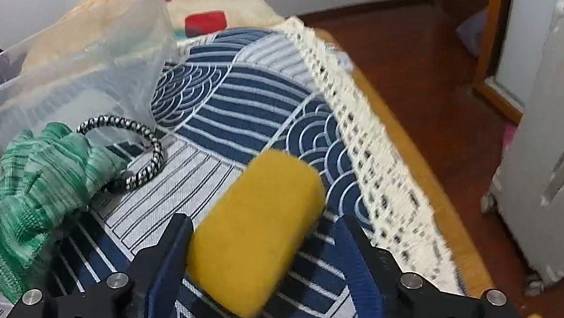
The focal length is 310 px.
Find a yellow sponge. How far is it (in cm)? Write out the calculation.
Pixel: (259, 230)
Opposite edges: (216, 202), (294, 256)
Size in the image = sqrt((294 - 216)**2 + (256 - 202)**2) = 95 px
Actual size ~ 3.7 cm
Distance from the camera = focal length * actual size / size in the image = 310 * 3.7 / 95 = 12.1 cm
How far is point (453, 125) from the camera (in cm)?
95.7
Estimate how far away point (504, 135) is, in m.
0.835
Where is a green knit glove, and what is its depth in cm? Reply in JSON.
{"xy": [40, 181], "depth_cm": 12.1}
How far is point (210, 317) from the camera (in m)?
0.111
